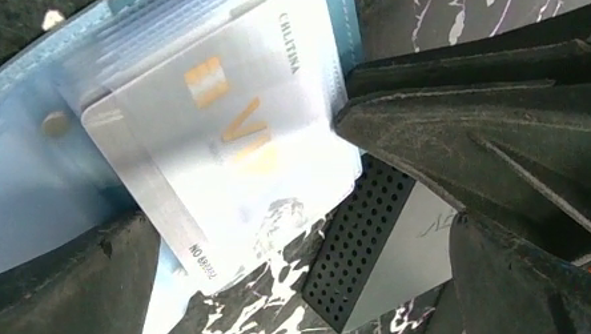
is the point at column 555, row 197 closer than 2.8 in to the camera no
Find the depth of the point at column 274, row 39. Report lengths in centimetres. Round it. 13
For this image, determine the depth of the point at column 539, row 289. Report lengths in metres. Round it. 0.09
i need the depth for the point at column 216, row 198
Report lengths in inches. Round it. 6
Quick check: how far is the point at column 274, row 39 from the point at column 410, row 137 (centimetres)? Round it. 5
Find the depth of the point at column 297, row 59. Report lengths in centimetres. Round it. 14
